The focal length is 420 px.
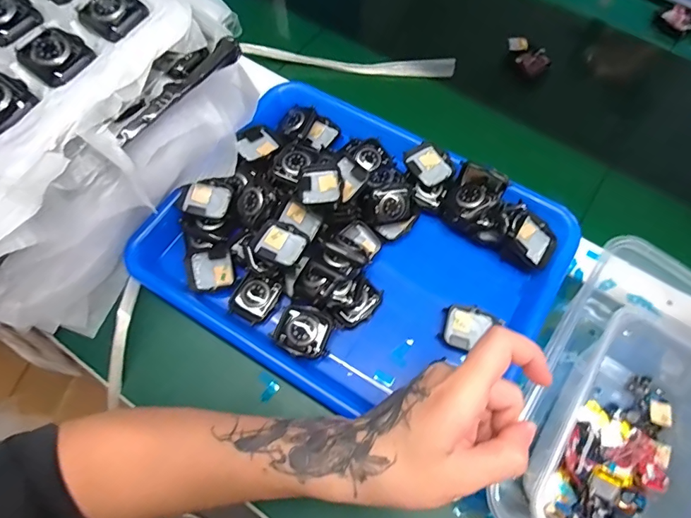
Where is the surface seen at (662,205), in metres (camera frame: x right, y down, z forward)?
(0.357, -0.060, 0.451)

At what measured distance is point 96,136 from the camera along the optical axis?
29.7cm

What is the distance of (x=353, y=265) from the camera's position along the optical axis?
1.144ft

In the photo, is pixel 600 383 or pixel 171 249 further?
pixel 171 249

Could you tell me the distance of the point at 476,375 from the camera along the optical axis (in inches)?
8.80

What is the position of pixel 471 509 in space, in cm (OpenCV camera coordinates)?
(9.3, 18.3, 30.2)

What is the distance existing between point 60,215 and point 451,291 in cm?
30.1

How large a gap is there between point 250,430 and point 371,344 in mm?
121

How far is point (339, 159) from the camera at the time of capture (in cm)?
37.3

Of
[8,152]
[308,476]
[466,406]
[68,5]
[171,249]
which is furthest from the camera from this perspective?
[171,249]

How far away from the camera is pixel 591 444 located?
288 mm

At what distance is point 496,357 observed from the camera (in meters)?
0.225

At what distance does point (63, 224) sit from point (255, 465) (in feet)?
0.669

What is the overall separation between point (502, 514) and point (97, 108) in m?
0.363

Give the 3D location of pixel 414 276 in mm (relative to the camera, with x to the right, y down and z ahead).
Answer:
(63, 16, 373)

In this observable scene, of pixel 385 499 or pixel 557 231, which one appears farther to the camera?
pixel 557 231

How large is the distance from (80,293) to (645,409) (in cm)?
45.4

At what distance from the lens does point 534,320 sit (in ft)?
1.082

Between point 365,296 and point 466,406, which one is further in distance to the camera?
point 365,296

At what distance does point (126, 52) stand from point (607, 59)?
1.034 metres

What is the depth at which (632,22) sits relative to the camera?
511 mm

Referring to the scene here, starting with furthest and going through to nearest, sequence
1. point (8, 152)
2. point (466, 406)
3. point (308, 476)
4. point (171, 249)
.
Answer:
point (171, 249) → point (8, 152) → point (308, 476) → point (466, 406)

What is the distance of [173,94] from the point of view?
31.8cm
